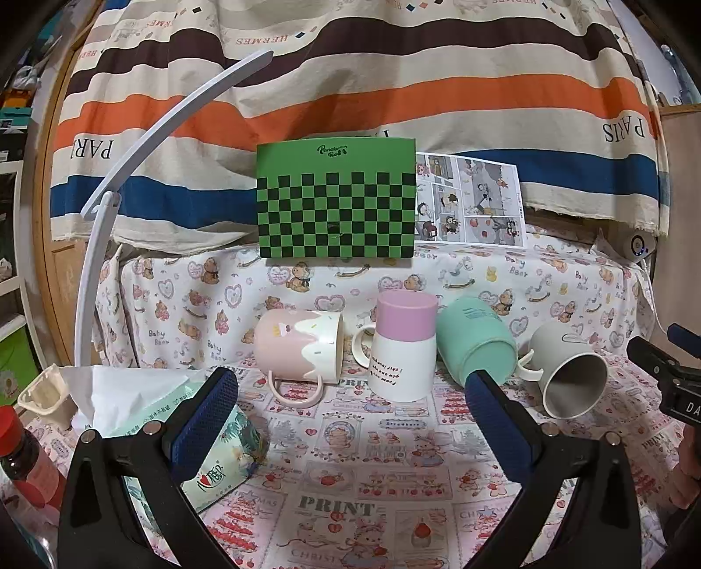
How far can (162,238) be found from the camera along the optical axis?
0.306m

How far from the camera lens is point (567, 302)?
0.304m

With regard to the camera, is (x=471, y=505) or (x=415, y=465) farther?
(x=415, y=465)

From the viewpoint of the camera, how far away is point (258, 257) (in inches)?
12.45

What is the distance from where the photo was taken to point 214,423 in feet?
0.264

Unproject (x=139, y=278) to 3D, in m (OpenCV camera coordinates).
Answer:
(-0.333, -0.022, 0.335)

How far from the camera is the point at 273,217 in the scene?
27.9 centimetres

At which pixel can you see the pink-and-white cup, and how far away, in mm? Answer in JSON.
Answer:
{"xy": [403, 348], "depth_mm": 255}

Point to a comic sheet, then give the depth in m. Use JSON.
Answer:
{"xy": [471, 201], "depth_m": 0.383}

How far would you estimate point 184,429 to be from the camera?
0.208 feet

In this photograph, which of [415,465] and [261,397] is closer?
[415,465]

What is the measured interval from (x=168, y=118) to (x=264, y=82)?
0.662 feet

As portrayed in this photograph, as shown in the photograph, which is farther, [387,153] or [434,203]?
[434,203]

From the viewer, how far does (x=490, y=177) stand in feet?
1.264

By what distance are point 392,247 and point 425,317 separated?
0.277ft

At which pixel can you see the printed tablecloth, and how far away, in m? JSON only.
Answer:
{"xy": [364, 442], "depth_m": 0.211}

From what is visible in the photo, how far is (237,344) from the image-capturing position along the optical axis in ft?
1.099

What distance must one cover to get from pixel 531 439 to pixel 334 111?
16.17 inches

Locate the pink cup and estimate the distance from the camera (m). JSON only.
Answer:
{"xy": [298, 346], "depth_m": 0.265}

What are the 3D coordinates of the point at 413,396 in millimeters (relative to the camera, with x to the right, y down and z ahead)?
(68, 110, 265)

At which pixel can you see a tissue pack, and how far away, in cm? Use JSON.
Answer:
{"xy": [154, 407], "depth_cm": 14.5}

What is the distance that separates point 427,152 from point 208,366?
19.08 inches

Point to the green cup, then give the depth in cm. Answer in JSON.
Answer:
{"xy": [476, 342], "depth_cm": 24.5}
